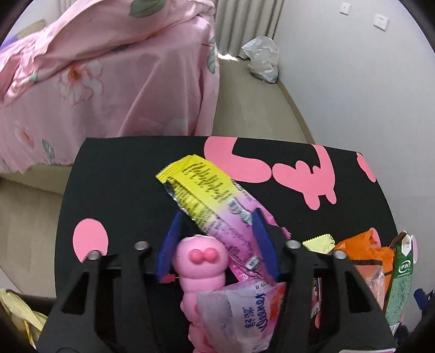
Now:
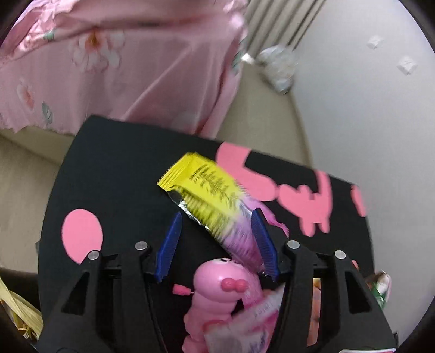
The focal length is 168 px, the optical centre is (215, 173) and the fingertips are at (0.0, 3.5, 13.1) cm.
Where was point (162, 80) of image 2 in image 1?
[143, 94]
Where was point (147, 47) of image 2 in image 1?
[122, 68]
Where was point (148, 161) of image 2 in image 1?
[144, 166]
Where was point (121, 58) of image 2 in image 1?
[103, 84]
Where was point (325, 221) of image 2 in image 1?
[330, 192]
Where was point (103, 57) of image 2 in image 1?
[87, 87]
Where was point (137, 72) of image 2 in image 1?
[120, 93]
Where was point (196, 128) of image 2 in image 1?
[188, 131]
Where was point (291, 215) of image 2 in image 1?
[292, 191]
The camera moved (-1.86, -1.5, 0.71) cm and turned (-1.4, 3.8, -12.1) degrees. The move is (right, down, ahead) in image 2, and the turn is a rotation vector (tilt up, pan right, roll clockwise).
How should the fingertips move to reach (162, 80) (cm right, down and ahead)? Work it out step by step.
Match in image 1: (143, 94)
Lens distortion: too large to triangulate
Estimated depth ≈ 18.5 cm
Right of the camera ≈ -6.8 cm
Down from the camera ≈ -12.0 cm
From the fingertips = (right, down, depth) - fingertips = (-6.8, -12.0, 18.5) - (0.0, 3.5, 13.1) = (-6.8, -15.5, 5.4) cm
If I closed now, would that point be between the fingertips? no
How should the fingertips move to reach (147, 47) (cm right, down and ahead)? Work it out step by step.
Match in image 1: (122, 68)
Lens distortion: too large to triangulate
Estimated depth ≈ 14.7 cm
Right of the camera ≈ -8.3 cm
Down from the camera ≈ -15.3 cm
From the fingertips = (right, down, depth) - fingertips = (-8.3, -15.3, 14.7) - (0.0, 3.5, 13.1) = (-8.3, -18.8, 1.6) cm
If I closed now, would that point be between the fingertips? no
